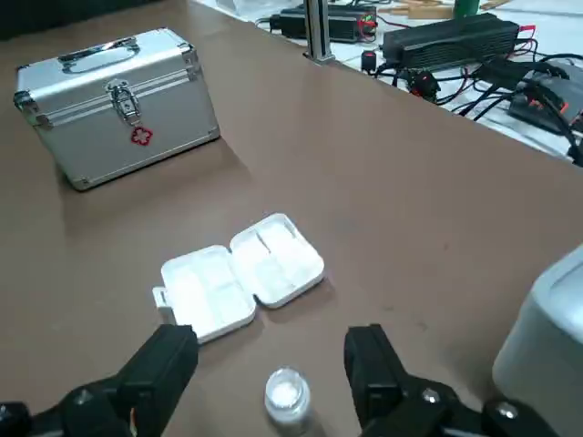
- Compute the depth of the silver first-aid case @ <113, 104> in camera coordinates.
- 0.496 m
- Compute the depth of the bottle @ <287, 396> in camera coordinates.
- 0.243 m
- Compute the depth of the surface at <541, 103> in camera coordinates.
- 0.482 m
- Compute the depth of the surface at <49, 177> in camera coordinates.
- 0.600 m
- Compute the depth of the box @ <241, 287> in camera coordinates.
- 0.362 m
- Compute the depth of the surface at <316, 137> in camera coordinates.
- 0.579 m
